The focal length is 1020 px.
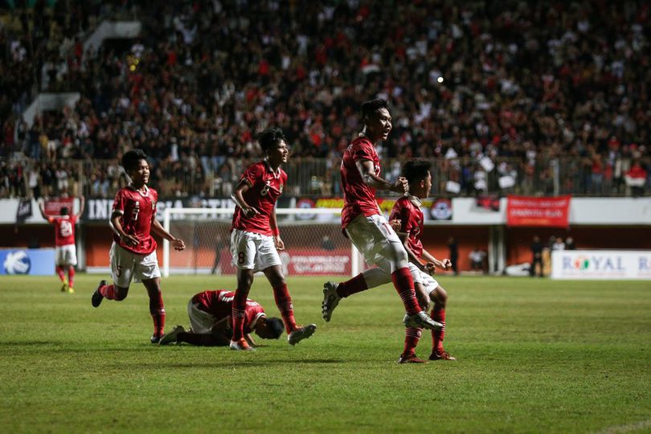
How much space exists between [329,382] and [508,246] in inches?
1437

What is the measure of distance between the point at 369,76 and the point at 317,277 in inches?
357

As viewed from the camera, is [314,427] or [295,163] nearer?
[314,427]

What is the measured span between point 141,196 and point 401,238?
3.77 metres

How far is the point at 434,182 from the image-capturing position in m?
40.4

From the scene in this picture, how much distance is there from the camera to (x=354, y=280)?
10.4 m

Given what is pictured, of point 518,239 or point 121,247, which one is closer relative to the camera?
point 121,247

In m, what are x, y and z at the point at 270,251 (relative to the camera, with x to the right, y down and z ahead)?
(-0.62, 0.39, 11.42)

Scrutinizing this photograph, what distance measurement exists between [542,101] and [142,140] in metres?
16.2

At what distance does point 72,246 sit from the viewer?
27.3 meters

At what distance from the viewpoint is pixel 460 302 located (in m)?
22.9

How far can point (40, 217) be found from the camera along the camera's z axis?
138ft

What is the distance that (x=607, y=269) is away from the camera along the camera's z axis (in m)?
38.7

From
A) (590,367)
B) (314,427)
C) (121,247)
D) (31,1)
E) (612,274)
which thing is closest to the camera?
(314,427)

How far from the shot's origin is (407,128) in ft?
132

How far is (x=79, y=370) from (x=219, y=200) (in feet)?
102

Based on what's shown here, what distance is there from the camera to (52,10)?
4712 centimetres

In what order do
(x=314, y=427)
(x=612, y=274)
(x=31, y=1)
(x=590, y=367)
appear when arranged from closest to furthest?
(x=314, y=427) → (x=590, y=367) → (x=612, y=274) → (x=31, y=1)

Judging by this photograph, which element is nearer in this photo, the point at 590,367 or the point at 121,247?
the point at 590,367

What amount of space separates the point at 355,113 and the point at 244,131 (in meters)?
4.53

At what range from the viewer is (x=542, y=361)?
1062 centimetres

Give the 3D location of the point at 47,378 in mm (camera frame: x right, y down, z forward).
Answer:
(-2404, 1395, 8805)

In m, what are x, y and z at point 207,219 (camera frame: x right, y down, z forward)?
(-4.71, 0.08, 40.66)
